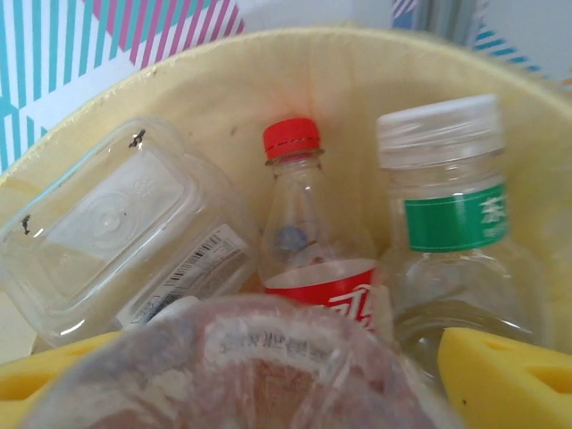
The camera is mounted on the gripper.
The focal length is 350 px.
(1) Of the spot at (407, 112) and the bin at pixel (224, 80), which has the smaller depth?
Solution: spot at (407, 112)
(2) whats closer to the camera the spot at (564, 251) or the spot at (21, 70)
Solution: spot at (564, 251)
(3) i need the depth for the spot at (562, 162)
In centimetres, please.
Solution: 10.8
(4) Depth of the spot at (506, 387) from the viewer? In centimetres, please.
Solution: 6.7
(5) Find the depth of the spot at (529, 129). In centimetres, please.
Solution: 11.3
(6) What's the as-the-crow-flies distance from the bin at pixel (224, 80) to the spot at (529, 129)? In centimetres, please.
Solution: 14.9
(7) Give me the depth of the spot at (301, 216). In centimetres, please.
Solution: 18.5
